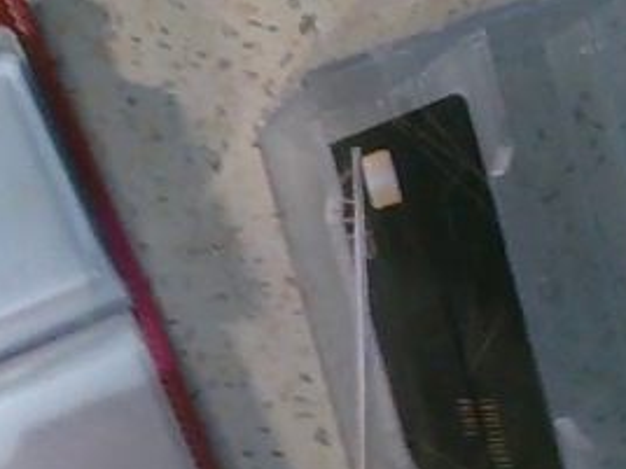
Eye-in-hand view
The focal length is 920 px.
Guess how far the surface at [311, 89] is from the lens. 21.4 centimeters
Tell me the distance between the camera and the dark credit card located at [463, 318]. 17.6 centimeters
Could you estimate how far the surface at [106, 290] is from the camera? 21.5 centimeters
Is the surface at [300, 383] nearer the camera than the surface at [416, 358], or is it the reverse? The surface at [416, 358]
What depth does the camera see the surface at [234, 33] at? 21.9 centimeters
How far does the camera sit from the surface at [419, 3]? 21.2 centimeters
